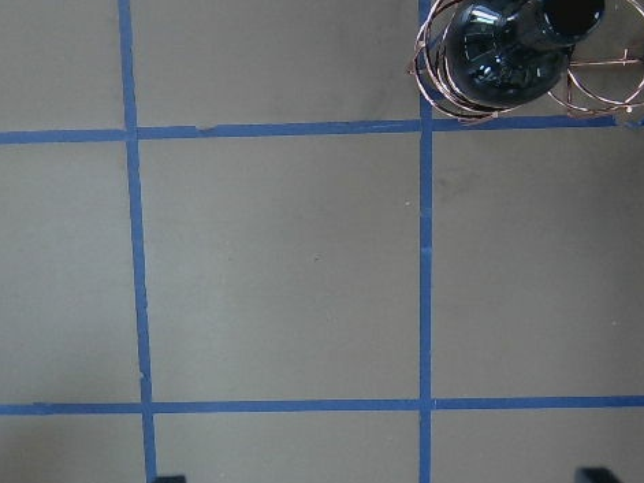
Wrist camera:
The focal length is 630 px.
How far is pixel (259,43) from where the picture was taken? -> About 51.6 cm.
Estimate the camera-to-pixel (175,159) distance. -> About 53.2 cm.
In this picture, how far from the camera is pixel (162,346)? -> About 55.4 cm.
